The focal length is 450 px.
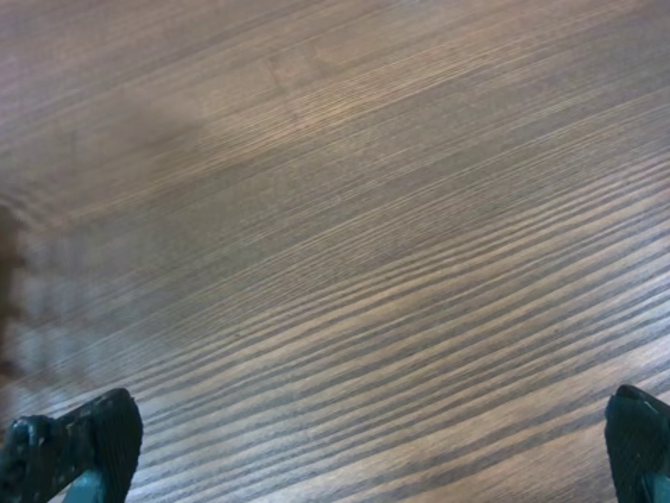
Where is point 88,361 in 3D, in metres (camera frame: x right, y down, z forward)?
(-0.139, 0.062, 0.269)

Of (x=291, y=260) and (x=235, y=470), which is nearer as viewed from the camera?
(x=235, y=470)

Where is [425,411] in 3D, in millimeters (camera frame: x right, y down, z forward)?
(44, 78, 218)

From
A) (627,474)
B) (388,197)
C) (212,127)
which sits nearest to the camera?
(627,474)

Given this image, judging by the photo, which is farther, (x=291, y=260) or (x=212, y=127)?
(x=212, y=127)

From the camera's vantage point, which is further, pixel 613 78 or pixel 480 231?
pixel 613 78

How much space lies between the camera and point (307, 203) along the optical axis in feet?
0.968

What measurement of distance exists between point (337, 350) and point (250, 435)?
0.196 feet

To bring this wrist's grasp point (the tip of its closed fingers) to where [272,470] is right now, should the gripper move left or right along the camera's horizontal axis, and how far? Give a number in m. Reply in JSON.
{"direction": "left", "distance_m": 0.037}

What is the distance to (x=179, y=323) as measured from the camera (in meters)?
0.269

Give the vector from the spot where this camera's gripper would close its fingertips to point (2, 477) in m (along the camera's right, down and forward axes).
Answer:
(-0.054, -0.002, -0.027)

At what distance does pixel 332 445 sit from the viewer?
21.9cm

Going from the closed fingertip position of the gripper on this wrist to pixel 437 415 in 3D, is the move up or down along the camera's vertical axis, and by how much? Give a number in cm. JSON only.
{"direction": "down", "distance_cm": 4.6}

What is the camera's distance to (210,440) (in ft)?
0.762

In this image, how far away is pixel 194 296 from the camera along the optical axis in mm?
276

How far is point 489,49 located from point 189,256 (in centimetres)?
26.7

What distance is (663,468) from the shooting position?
0.228 feet

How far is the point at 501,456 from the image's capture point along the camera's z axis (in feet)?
0.662

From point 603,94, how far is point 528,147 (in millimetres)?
73

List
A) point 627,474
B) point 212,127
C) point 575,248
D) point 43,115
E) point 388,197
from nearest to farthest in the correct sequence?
1. point 627,474
2. point 575,248
3. point 388,197
4. point 212,127
5. point 43,115

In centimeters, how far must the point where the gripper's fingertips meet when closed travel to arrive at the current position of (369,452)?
13.5

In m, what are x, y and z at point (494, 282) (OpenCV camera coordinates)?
(0.088, 0.017, 0.244)

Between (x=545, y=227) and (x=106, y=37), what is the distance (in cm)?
42.6

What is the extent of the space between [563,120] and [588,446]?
0.204 metres

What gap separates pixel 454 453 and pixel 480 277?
93 millimetres

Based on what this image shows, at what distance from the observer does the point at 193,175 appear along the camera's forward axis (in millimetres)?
327

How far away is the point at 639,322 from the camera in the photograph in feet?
0.714
